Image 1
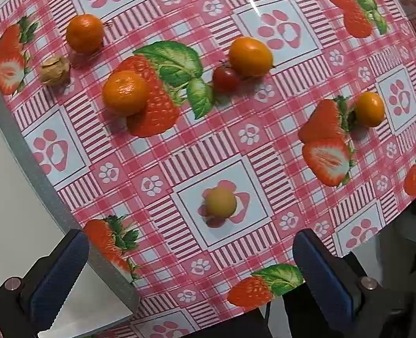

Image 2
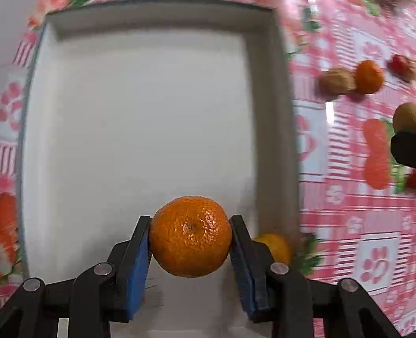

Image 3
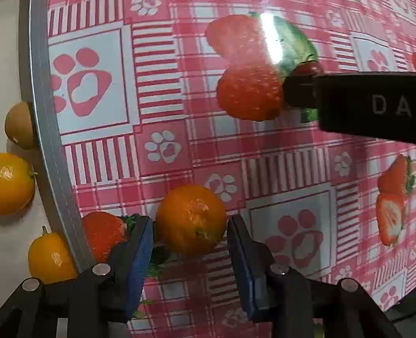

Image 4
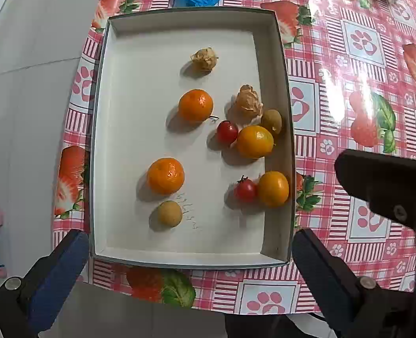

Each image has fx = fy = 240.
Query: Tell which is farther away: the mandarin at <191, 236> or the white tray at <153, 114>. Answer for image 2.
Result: the white tray
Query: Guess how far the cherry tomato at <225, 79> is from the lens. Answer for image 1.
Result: 183 millimeters
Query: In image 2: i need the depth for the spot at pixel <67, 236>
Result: 171 millimeters
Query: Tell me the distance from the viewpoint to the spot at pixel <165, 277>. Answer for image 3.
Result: 134 millimeters
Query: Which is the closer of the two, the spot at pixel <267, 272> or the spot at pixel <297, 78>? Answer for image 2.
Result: the spot at pixel <267, 272>
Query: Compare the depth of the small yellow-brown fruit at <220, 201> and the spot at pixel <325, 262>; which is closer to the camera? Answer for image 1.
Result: the spot at pixel <325, 262>
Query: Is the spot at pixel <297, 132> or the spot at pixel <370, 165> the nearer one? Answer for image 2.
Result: the spot at pixel <297, 132>
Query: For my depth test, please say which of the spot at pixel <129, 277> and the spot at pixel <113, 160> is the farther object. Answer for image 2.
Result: the spot at pixel <113, 160>
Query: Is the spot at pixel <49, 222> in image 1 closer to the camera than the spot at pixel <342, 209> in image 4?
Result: yes
